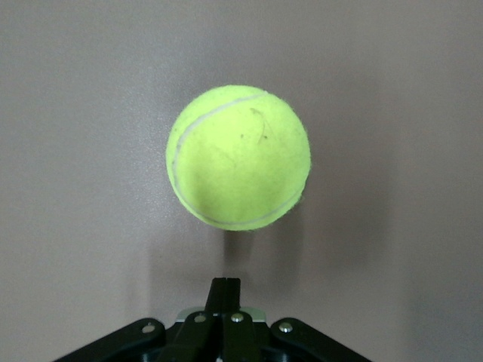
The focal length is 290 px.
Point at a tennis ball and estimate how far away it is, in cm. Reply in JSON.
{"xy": [238, 150], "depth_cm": 11.0}
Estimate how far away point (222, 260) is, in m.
0.168
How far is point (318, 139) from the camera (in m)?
0.165
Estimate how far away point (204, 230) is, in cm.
16.6
